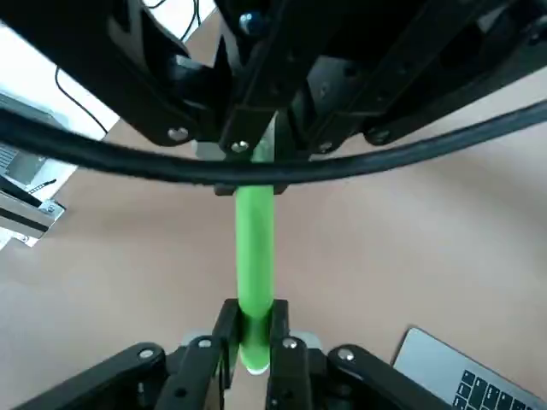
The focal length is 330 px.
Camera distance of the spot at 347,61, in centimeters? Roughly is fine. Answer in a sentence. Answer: Looking through the camera, the spot at 347,61 is about 7 cm away.
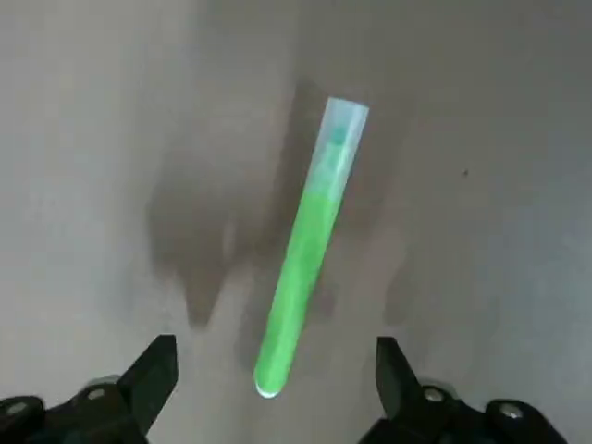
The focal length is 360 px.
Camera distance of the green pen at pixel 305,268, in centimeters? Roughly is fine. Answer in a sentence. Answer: Looking through the camera, the green pen at pixel 305,268 is about 14 cm away.
